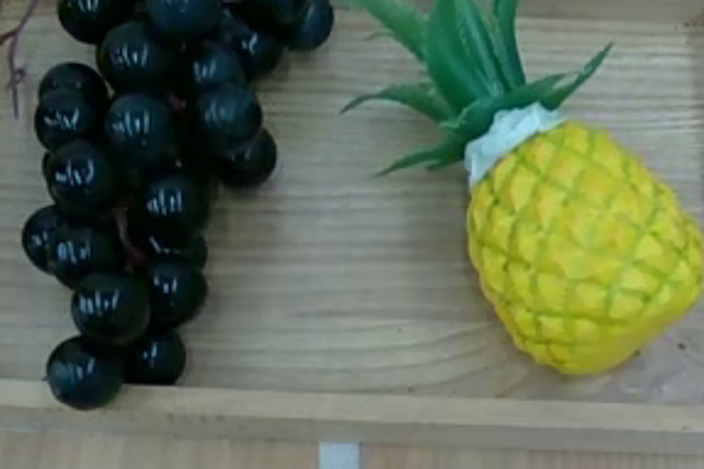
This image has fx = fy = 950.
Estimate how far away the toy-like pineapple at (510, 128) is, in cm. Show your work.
Physical size: about 10.8 cm
Opposite edges: (433, 5), (647, 344)
Size in the image = sqrt((647 - 433)^2 + (344 - 5)^2) = 401 px
Distance = focal length * physical size / size in the image = 950 * 10.8 / 401 = 25.6 cm
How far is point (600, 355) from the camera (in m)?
0.256
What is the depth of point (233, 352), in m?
0.290
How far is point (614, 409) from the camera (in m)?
0.271
